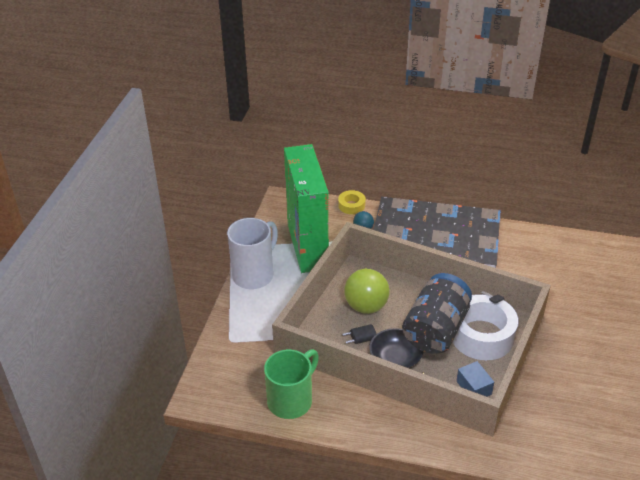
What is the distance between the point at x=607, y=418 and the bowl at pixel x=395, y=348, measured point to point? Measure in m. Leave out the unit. 0.37
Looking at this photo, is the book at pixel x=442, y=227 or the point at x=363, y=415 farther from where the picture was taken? book at pixel x=442, y=227
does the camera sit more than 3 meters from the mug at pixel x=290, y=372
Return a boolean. False
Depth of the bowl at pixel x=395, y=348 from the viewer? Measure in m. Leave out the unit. 1.51
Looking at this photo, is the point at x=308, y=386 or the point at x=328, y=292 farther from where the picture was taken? point at x=328, y=292
